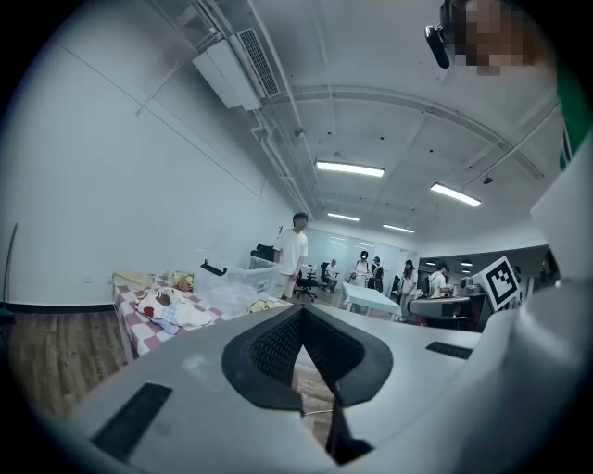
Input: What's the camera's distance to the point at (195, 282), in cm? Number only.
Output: 73.5
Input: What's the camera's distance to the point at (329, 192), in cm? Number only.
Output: 523.9
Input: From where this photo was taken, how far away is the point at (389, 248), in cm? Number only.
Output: 532.2
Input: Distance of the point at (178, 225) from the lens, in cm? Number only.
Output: 145.8
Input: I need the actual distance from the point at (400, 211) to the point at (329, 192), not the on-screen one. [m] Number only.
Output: 2.894
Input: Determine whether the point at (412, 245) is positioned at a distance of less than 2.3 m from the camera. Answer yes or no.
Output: No.
